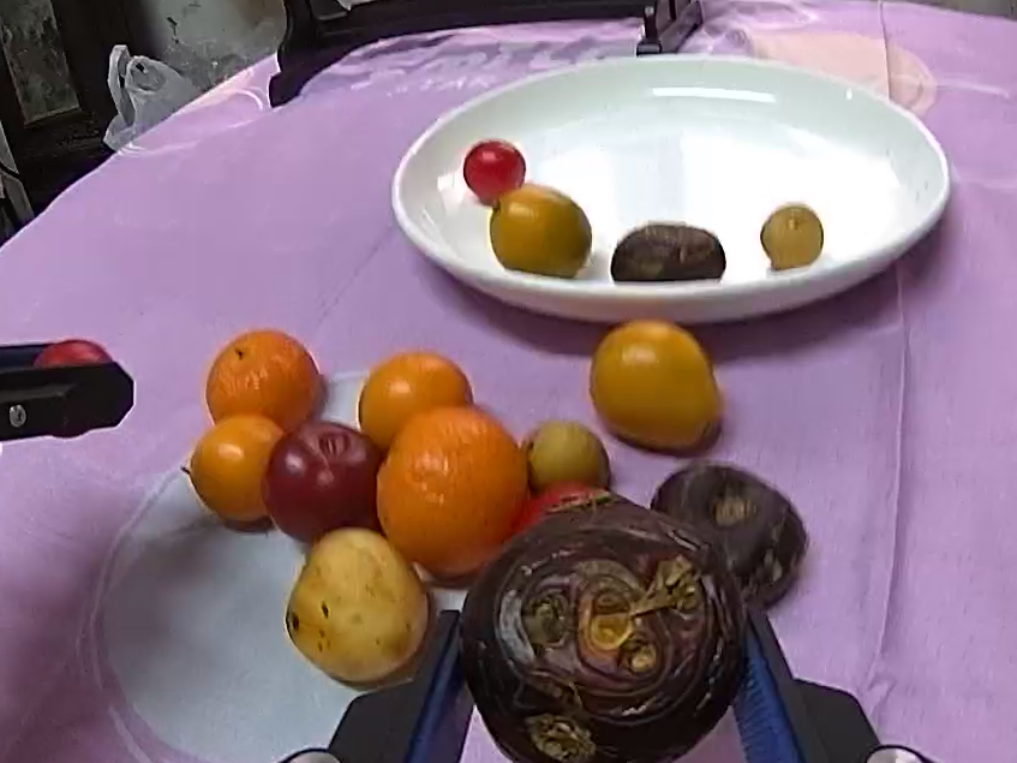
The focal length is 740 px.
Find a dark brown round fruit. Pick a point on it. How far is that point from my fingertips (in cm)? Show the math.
Where the fingertips would meet: pixel (615, 647), depth ≈ 12.9 cm
Dark brown round fruit: pixel (600, 631), depth ≈ 10.2 cm
Forward = object depth - fingertip depth = 10.2 - 12.9 = -2.7 cm
Right of the fingertips ≈ -0.2 cm
Down from the fingertips ≈ -1.0 cm
Straight-line distance = √(forward² + right² + down²) = √((-2.7)² + (-0.2)² + (-1.0)²) = 2.9 cm
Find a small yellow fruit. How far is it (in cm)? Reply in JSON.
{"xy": [560, 452], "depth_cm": 20.8}
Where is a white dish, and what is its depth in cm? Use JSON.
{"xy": [713, 142], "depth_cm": 37.4}
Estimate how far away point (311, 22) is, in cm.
57.2
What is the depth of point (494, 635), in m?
0.11
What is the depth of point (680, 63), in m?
0.40
